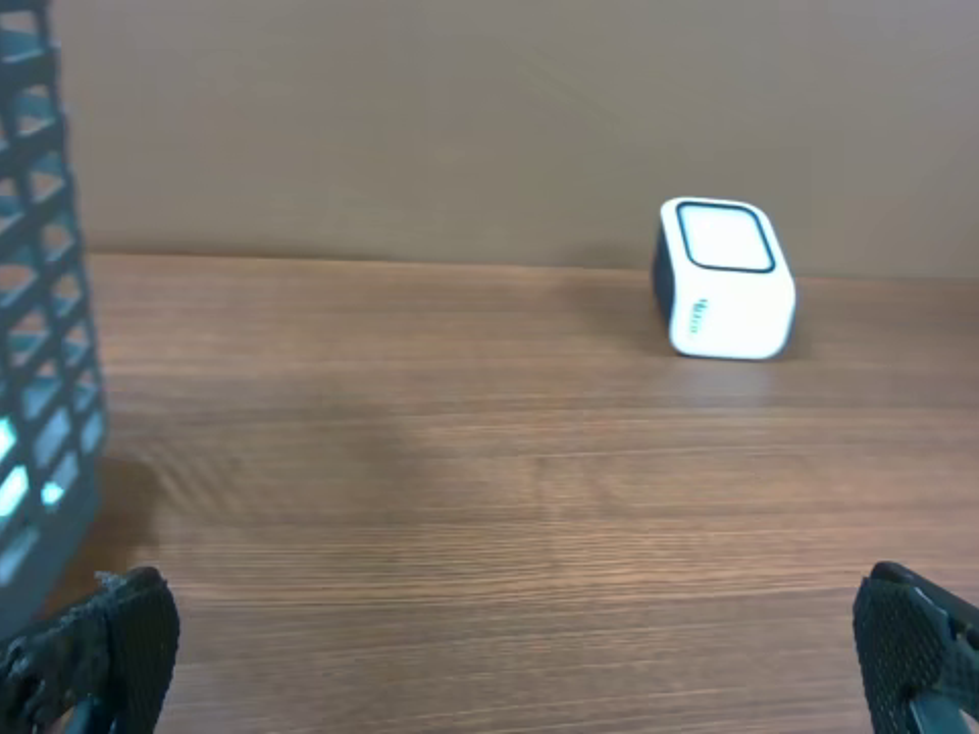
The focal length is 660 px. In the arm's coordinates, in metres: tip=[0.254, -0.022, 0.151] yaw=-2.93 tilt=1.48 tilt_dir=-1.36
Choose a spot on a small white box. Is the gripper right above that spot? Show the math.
Small white box: at (725, 284)
Spot straight below the gripper: below the picture
Error right in the picture ≈ 0.158 m
Error up in the picture ≈ 0.384 m
Picture right, in the arm's axes = (cos(yaw), sin(yaw)) = (cos(-2.93), sin(-2.93)) = (-0.978, -0.210)
Picture up, in the arm's axes = (-sin(yaw), cos(yaw)) = (0.210, -0.978)
Move = error right * picture right + error up * picture up = 0.158 * (-0.978, -0.210) + 0.384 * (0.210, -0.978) = (-0.074, -0.409) m
Goal = tip + move = (0.254, -0.022) + (-0.074, -0.409) = (0.180, -0.431) m
Distance to move = sqrt((-0.074)^2 + (-0.409)^2) = 0.416 m
Lined up (within 0.02 m)? 0.416 >= 0.02, so no
